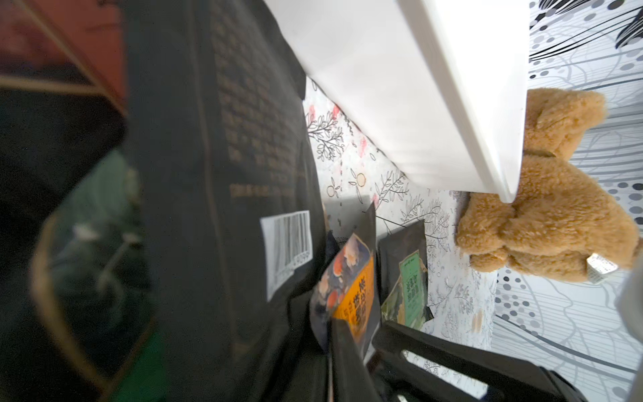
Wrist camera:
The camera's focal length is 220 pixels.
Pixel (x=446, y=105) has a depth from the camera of 83 mm.
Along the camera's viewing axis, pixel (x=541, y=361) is 481 mm out.
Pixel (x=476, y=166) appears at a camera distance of 116 mm.
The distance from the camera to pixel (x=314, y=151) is 111 mm.
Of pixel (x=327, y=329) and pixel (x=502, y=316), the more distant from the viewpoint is pixel (x=502, y=316).
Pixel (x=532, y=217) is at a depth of 241 mm.
